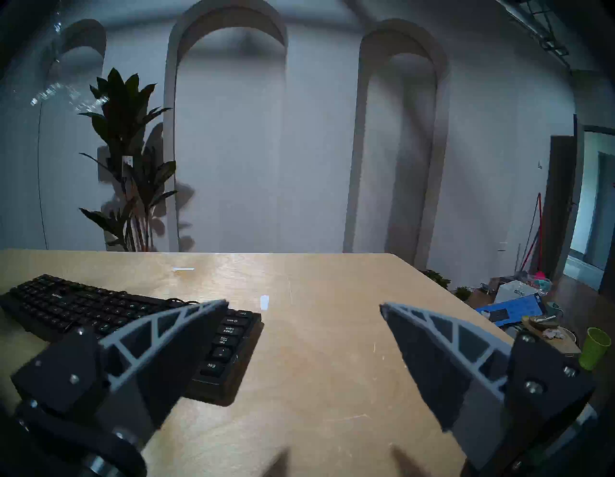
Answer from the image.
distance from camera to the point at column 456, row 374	6.0 cm
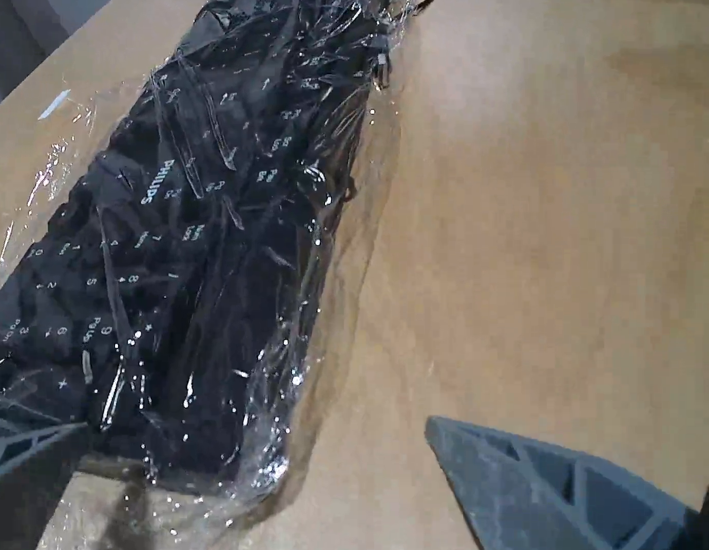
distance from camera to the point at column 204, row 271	14.6 cm
